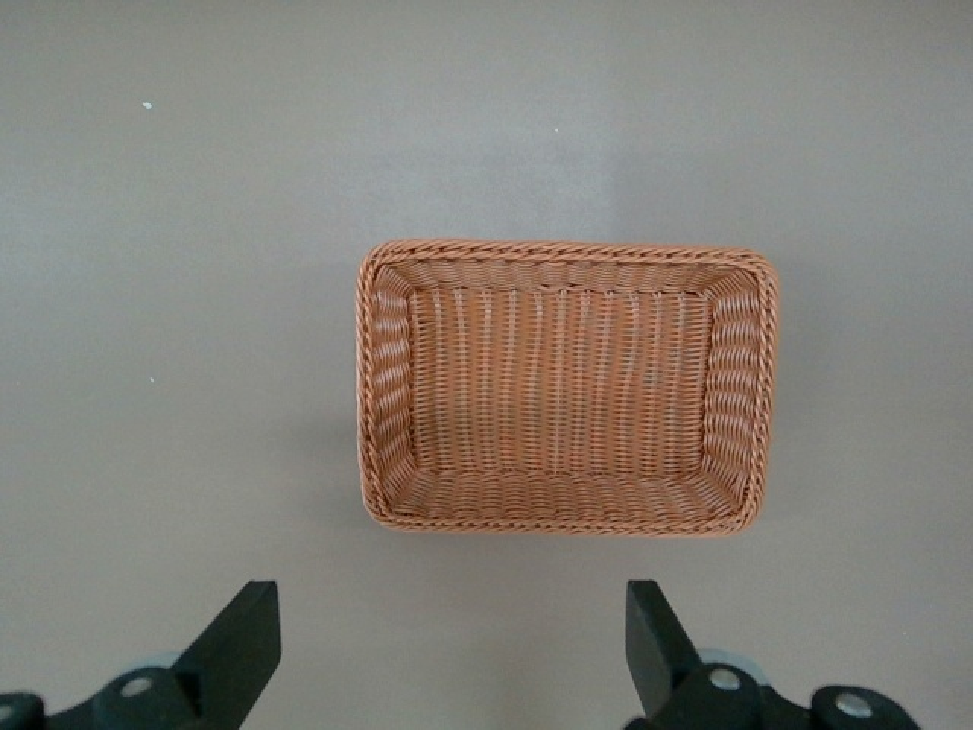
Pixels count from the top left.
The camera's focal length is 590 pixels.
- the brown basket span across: 239 millimetres
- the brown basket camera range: 542 millimetres
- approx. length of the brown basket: 337 millimetres
